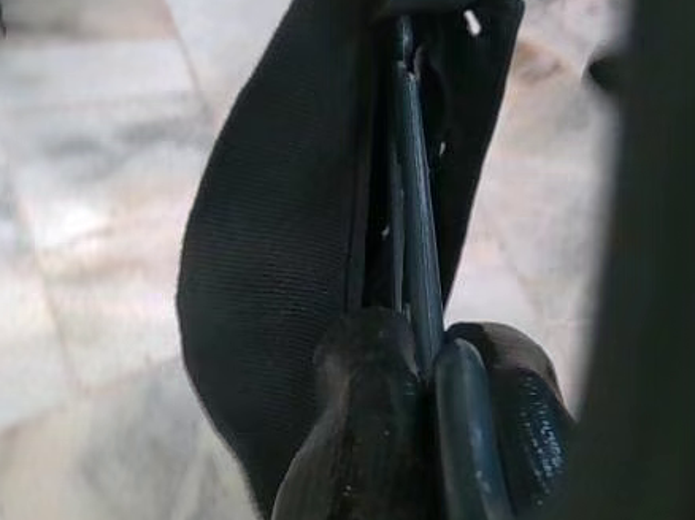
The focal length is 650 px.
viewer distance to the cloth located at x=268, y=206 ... 13.0cm.
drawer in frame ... No.
